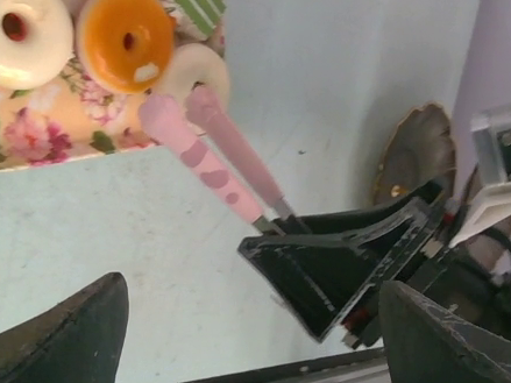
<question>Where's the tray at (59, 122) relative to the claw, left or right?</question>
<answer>Left, that's it.</answer>
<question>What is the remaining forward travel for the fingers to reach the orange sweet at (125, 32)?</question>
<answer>Looks like 22.9 centimetres.</answer>
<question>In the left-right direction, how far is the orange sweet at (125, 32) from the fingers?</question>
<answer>For the orange sweet at (125, 32): 8.6 centimetres to the left.</answer>
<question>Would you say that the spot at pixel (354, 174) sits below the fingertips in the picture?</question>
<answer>No.</answer>
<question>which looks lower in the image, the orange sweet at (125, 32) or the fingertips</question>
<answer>The fingertips are lower in the image.</answer>
